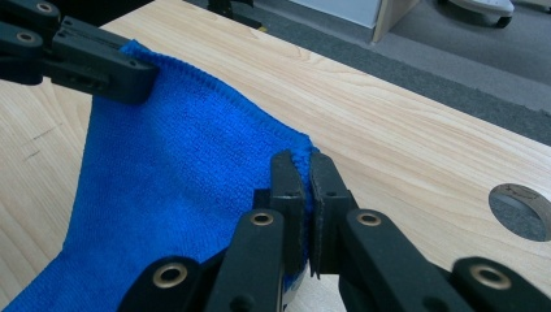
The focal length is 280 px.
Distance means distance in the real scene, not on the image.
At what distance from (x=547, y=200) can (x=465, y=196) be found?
0.06 m

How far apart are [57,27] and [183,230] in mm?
106

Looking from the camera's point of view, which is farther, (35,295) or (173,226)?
(35,295)

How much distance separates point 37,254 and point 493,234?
34.7 centimetres

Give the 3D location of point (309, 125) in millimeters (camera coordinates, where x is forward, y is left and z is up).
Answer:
(284, -36, 31)

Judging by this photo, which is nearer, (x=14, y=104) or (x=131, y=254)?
(x=131, y=254)

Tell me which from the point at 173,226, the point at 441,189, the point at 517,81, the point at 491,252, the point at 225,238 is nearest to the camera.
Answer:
the point at 225,238

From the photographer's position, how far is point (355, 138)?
27.2cm

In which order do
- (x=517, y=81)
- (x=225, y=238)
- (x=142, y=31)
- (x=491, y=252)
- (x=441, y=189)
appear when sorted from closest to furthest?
(x=225, y=238) → (x=491, y=252) → (x=441, y=189) → (x=142, y=31) → (x=517, y=81)

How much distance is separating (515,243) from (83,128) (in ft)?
1.31

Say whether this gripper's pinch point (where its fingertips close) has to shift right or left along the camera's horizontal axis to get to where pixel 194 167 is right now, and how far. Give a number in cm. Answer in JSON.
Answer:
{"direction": "left", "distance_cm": 4.6}

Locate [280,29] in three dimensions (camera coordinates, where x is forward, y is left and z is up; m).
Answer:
(1.481, -0.030, 0.671)

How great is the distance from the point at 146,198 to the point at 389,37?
5.048 ft

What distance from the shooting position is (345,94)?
31.0 centimetres

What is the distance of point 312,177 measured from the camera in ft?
0.28

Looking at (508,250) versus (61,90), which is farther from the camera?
(61,90)

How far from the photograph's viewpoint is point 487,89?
1.14 metres

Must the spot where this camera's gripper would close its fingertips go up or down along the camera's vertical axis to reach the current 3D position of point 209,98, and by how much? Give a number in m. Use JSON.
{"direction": "up", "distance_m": 0.035}

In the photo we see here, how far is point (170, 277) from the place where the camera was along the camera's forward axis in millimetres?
54

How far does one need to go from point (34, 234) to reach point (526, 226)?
0.39m

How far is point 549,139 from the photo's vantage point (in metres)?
0.98

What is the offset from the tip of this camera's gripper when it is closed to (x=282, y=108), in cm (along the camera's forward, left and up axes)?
(18.7, 0.0, 5.9)

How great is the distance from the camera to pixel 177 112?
13.3 centimetres

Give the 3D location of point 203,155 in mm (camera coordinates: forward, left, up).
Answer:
(128, 32, 1)

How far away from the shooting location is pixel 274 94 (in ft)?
1.03

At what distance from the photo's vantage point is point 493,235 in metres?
0.21

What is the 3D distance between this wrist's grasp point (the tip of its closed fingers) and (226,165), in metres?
0.03
